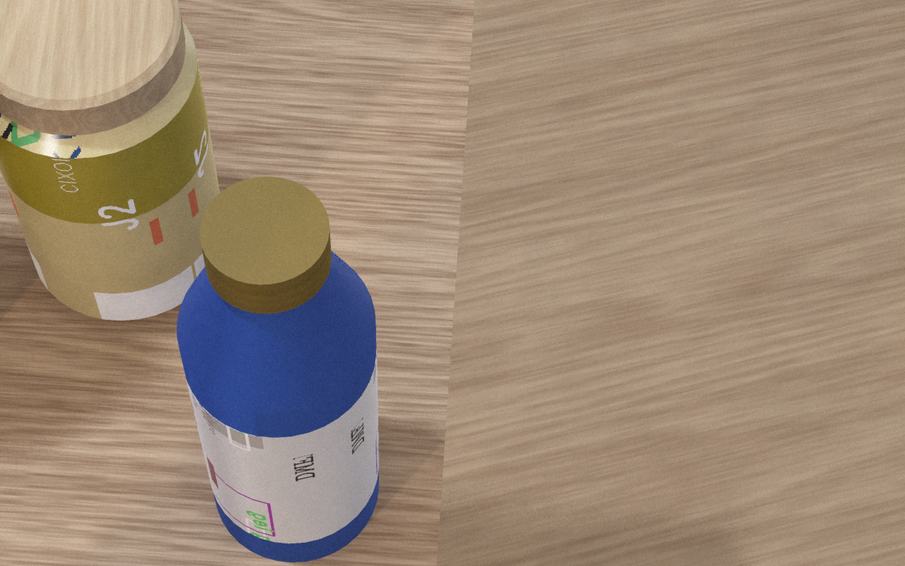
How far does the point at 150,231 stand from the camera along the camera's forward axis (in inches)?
18.50

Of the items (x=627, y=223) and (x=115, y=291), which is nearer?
(x=115, y=291)

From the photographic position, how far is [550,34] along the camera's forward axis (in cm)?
154.7

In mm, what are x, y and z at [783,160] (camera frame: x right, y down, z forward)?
(310, -114, 1475)

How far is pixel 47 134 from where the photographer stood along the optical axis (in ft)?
1.412

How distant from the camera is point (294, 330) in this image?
37.5cm

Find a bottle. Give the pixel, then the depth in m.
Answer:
(282,373), 0.381 m

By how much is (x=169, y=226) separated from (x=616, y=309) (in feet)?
3.081

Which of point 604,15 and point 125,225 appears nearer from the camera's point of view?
point 125,225

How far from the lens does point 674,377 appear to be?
53.15 inches

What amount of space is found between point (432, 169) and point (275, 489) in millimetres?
160

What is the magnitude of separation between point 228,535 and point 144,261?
0.087 m

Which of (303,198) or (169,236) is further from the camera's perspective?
(169,236)

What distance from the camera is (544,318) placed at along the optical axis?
137.7 centimetres

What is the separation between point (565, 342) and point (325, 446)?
0.963 metres

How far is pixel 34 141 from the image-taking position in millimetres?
431

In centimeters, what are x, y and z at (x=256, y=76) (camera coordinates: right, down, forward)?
(-7.1, -7.5, 56.8)

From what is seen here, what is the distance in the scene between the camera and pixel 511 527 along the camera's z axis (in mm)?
1273
